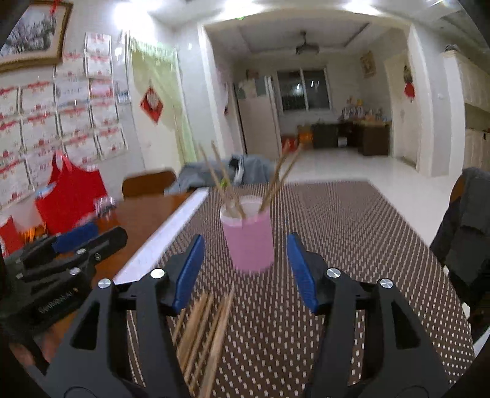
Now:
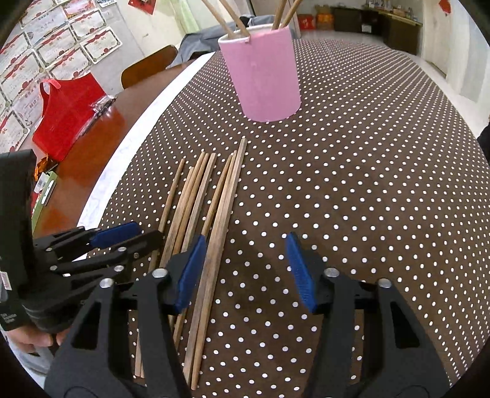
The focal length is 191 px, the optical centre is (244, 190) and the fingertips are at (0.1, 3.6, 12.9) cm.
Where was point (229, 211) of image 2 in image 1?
[225, 333]
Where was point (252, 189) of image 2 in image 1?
[240, 321]
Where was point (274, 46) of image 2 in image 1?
[258, 229]
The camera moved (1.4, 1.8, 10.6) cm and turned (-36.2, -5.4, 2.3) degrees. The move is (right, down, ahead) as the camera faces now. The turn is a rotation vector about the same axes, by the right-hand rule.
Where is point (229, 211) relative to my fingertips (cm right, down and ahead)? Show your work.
In image 1: (225, 333)
Lens distortion: too large to triangulate
Depth ≈ 16.7 cm
Right of the camera = (x - centre x) × depth / focal length = (229 - 244) × 16.7 / 191 = -1.3 cm
Down from the camera = (y - centre y) × depth / focal length = (211 - 190) × 16.7 / 191 = 1.8 cm
Offset = (right, down, depth) - fingertips = (-1.3, 1.8, 16.7) - (0.1, 3.6, 12.9) = (-1.4, -1.8, 3.8) cm
Between the fingers? no
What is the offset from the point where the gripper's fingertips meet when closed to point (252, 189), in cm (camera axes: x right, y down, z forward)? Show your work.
In image 1: (240, 321)
Lens distortion: too large to triangulate
Depth ≈ 17.5 cm
Right of the camera = (x - centre x) × depth / focal length = (252 - 244) × 17.5 / 191 = 0.7 cm
Down from the camera = (y - centre y) × depth / focal length = (189 - 190) × 17.5 / 191 = -0.1 cm
Offset = (right, down, depth) - fingertips = (0.7, -0.1, 17.5) - (0.1, 3.6, 12.9) = (0.6, -3.7, 4.6) cm
Between the fingers? no
